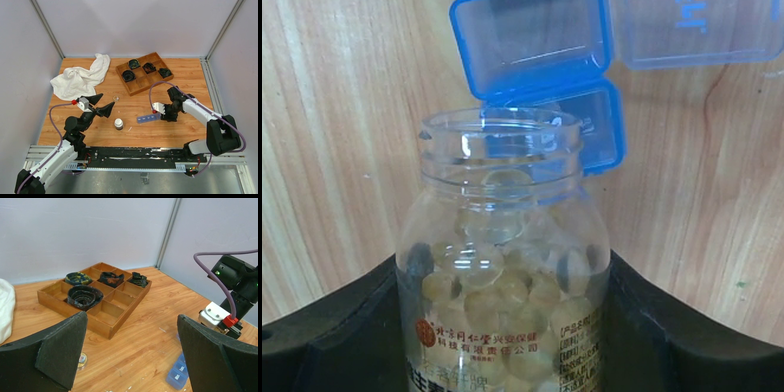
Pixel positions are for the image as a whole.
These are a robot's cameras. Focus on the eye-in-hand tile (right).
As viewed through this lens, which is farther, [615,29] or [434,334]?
[615,29]

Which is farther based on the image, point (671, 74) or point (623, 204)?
point (623, 204)

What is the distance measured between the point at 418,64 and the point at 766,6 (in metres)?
0.11

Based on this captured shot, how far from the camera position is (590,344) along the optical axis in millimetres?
102

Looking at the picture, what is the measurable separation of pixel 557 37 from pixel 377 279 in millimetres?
83

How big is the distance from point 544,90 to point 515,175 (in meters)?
0.04

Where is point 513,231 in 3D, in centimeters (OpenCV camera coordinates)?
(-0.2, 0.7, 9.2)

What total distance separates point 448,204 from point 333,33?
0.07m

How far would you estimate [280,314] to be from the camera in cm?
18.7

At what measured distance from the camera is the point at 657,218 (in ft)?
0.57

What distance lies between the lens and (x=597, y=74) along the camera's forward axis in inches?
4.97

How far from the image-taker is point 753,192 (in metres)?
0.17

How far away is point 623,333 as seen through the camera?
9.3 cm

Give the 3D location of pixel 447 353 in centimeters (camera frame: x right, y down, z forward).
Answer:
(-1.5, 3.2, 9.4)

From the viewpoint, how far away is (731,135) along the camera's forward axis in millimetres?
159

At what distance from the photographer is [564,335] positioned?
0.315ft

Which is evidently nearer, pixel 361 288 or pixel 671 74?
pixel 361 288
